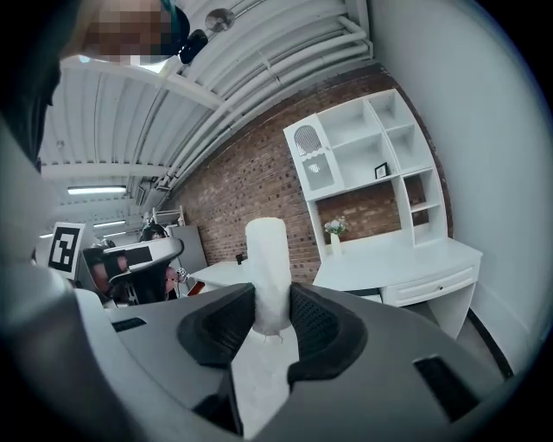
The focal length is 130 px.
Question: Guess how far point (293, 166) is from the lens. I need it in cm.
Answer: Estimated at 129.5 centimeters.

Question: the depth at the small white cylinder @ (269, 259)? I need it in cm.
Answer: About 10.1 centimeters from the camera.

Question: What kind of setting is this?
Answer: An indoor room with a brick wall and exposed ceiling pipes.

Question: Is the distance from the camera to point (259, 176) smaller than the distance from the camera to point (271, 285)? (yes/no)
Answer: No

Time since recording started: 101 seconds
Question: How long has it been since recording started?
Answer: It has been 101 seconds since recording started.

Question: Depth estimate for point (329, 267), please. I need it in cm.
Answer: Roughly 85.9 centimeters.

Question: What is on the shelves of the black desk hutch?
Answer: The hutch is white, not black; a small framed item is on it.

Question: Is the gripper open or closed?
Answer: The gripper is closed around a white, roll-shaped object.

